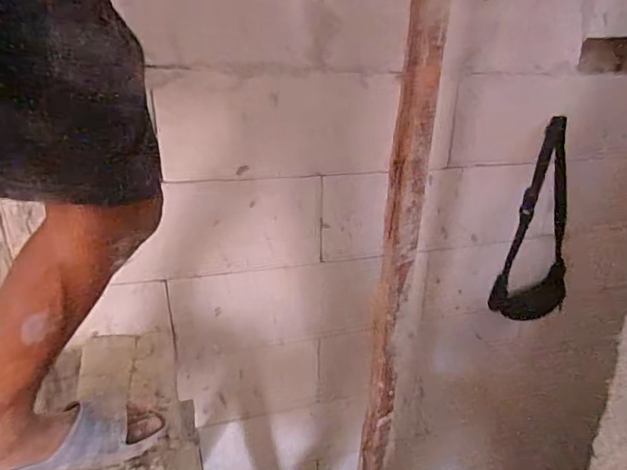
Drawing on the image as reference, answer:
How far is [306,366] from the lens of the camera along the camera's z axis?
4.158ft

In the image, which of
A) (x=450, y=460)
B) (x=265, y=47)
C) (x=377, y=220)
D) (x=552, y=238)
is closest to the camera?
(x=265, y=47)

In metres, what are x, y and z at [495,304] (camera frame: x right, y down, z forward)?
(0.500, 0.191, 1.300)

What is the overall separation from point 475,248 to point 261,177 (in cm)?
63.0

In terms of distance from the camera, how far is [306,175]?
3.480 ft

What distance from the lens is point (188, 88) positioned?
94.8cm

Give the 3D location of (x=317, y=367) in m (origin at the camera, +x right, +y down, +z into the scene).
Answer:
(0.014, 0.348, 1.275)

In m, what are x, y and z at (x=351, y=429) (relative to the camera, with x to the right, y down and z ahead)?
(0.113, 0.561, 1.387)

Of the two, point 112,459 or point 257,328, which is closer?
point 112,459

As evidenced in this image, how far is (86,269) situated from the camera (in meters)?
0.56

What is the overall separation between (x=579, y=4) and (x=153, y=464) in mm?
1257

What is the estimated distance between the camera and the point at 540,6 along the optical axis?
1121 millimetres

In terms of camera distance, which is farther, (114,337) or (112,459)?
(114,337)

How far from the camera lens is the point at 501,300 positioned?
128.9 cm

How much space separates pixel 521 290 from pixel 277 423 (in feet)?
2.42

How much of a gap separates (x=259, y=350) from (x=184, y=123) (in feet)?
1.82

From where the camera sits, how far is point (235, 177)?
101.2 cm

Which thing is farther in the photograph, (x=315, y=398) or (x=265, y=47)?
(x=315, y=398)

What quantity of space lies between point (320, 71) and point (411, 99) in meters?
0.49

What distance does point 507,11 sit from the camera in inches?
44.49

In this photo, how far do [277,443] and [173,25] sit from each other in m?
1.03

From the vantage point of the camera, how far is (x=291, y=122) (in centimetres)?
101.2

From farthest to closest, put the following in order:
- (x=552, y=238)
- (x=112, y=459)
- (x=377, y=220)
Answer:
1. (x=552, y=238)
2. (x=377, y=220)
3. (x=112, y=459)
